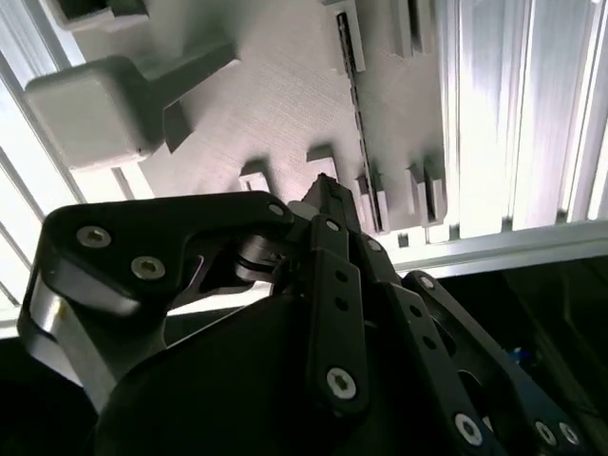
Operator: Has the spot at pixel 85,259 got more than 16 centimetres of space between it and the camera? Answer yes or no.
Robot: No.
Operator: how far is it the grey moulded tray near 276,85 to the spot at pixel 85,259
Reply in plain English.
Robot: Approximately 18.7 centimetres.
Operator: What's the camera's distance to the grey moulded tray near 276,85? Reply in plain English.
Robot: Roughly 23.1 centimetres from the viewpoint.
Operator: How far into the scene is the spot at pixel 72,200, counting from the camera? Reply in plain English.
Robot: Depth: 28.9 centimetres.
